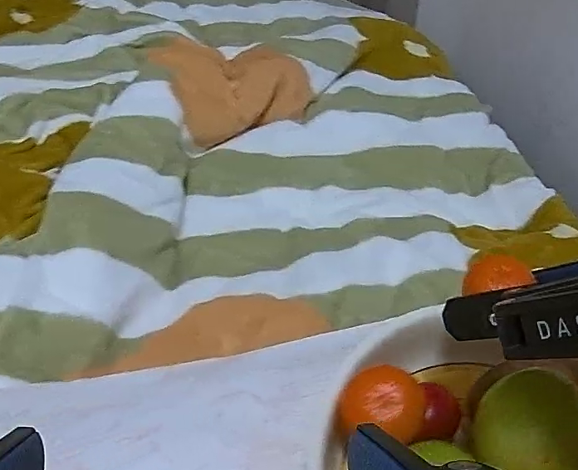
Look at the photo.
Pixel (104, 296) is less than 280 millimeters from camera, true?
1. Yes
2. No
2.
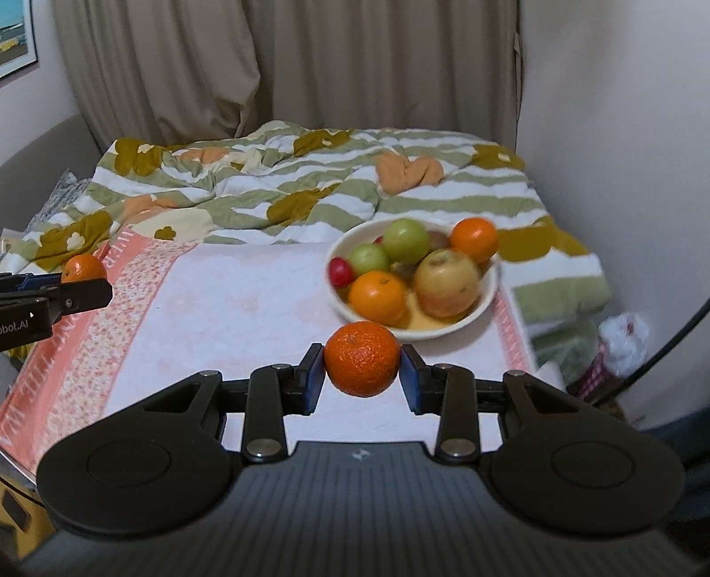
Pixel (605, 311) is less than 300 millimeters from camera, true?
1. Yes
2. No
2.
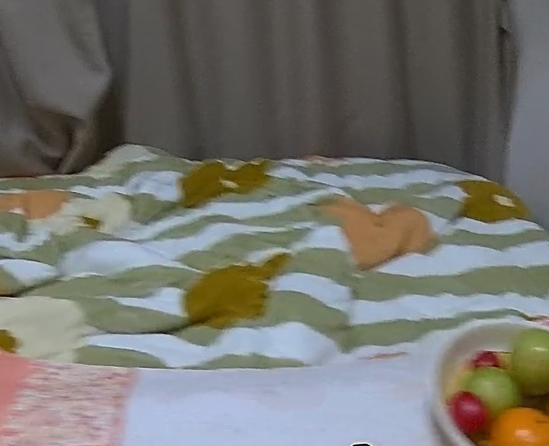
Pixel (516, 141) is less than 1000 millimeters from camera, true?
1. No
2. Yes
1.
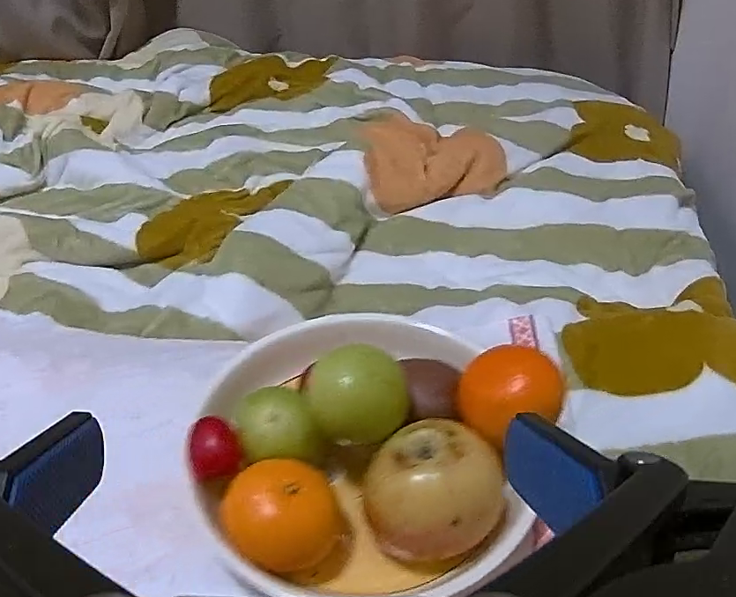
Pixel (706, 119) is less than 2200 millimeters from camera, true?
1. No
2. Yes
2.
